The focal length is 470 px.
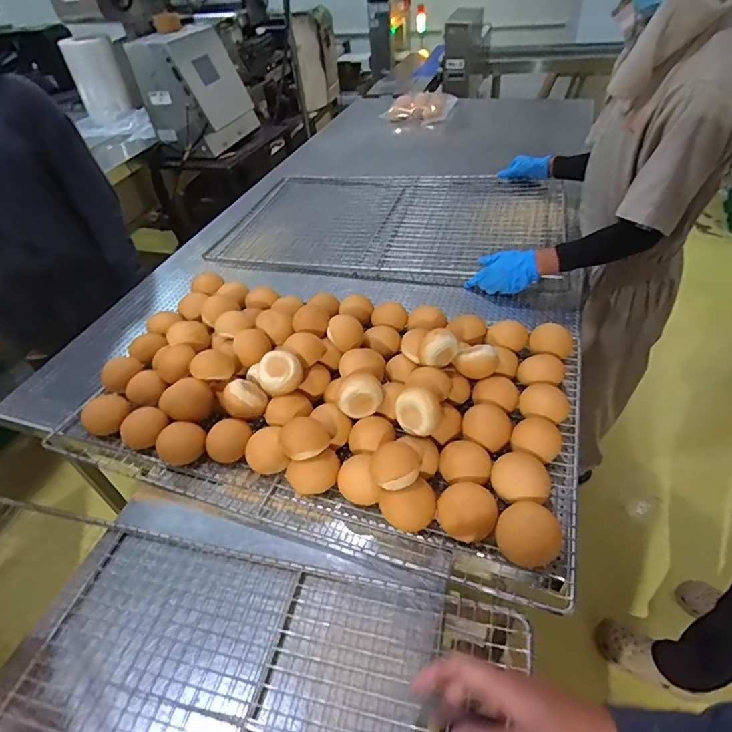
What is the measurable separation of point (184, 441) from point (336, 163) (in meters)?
1.62

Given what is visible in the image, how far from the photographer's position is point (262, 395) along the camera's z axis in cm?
81.2

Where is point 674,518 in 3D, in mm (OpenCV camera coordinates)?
(985, 488, 1511)

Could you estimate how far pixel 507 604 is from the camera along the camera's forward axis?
576 mm

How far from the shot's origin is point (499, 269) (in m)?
1.00

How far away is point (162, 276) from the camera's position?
123.6 centimetres

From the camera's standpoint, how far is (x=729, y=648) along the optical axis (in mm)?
938

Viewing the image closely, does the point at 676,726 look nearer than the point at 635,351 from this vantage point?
Yes

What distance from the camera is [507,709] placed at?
358 mm

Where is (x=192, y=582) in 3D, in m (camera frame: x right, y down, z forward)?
(-0.237, 0.296, 0.647)

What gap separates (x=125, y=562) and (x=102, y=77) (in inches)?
90.78

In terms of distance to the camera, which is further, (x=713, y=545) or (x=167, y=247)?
(x=167, y=247)

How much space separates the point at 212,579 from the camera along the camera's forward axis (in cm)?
64.8

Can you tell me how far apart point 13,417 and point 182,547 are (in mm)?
502

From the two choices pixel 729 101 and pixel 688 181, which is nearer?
pixel 729 101

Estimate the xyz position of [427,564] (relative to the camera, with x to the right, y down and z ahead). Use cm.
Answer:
(8.2, 26.5, 63.3)

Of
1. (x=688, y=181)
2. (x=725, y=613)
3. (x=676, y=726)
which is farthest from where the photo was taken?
(x=725, y=613)

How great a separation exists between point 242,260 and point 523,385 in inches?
31.05

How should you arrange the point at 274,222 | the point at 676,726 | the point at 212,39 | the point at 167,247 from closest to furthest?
the point at 676,726, the point at 274,222, the point at 212,39, the point at 167,247

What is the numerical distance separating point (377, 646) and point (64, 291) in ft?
3.84

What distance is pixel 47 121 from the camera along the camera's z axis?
3.566 feet

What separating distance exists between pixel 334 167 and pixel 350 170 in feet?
0.26

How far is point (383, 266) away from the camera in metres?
1.17
